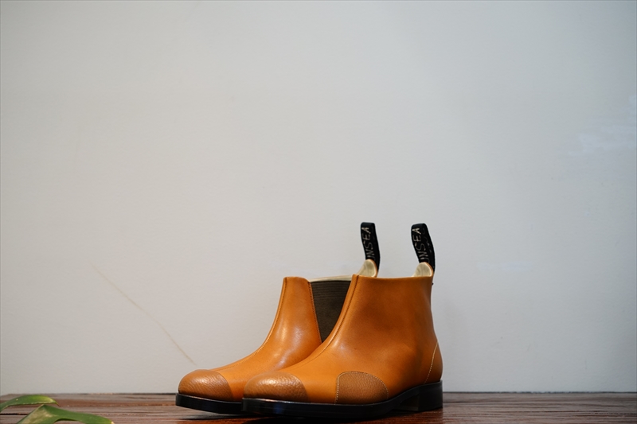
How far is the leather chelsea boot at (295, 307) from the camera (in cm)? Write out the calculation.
Edges: (189, 408), (374, 224)
True span ≈ 30.7 cm
Apparent span = √((374 − 189)² + (408 − 224)²) = 261 px
Focal length ≈ 970 px
Distance from the camera = focal length × true span / apparent span = 970 × 30.7 / 261 = 114.1 cm
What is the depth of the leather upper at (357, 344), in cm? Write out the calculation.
Edges: (244, 388), (442, 368)
True span ≈ 22.4 cm
Apparent span = √((442 − 244)² + (388 − 368)²) = 199 px
Distance from the camera = focal length × true span / apparent span = 970 × 22.4 / 199 = 109.2 cm
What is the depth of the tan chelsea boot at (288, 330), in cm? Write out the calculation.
Edges: (187, 408), (375, 224)
True span ≈ 30.8 cm
Apparent span = √((375 − 187)² + (408 − 224)²) = 263 px
Distance from the camera = focal length × true span / apparent span = 970 × 30.8 / 263 = 113.6 cm
